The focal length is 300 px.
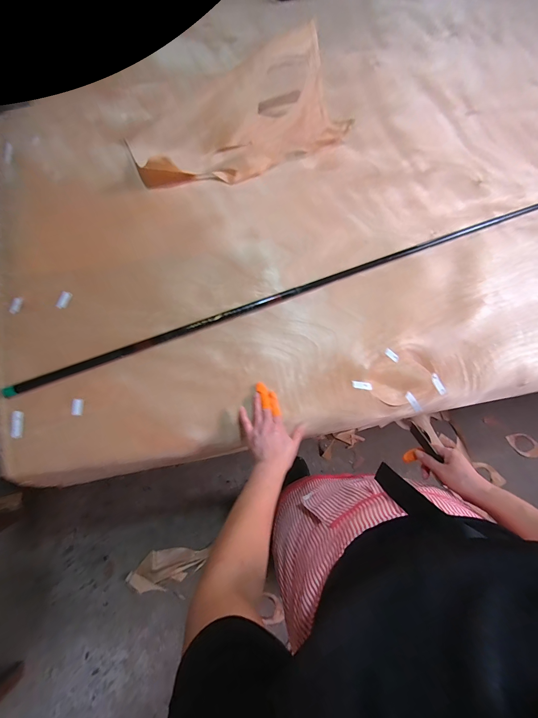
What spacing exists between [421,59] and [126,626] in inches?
84.93

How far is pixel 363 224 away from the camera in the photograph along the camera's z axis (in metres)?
0.705

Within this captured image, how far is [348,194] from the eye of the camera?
0.736 m

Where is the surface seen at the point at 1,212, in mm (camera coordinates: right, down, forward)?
(-621, -340, 694)

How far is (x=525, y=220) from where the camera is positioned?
71.7 centimetres

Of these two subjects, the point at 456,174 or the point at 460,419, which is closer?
the point at 456,174

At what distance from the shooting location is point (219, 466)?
4.246ft

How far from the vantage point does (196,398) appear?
59.3cm

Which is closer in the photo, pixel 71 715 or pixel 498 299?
pixel 498 299

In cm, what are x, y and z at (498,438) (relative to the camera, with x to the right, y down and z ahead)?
(97.8, 33.8, 127.9)

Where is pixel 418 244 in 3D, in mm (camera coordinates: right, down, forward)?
(348, -266, 696)

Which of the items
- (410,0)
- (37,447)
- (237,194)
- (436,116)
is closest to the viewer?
(37,447)

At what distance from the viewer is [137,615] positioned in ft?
3.664

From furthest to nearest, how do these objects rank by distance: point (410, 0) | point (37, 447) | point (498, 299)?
point (410, 0) > point (498, 299) > point (37, 447)

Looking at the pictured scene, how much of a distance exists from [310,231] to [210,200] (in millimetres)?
249

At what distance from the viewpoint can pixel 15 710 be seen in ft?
3.393

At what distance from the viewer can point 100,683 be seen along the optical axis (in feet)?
3.439

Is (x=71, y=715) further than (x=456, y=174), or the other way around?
(x=71, y=715)

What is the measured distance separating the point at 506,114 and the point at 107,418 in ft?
4.291

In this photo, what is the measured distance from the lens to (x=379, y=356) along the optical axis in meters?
0.631

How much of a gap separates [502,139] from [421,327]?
657 millimetres

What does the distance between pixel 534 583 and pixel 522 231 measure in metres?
0.791

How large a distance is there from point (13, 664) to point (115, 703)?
43.7cm
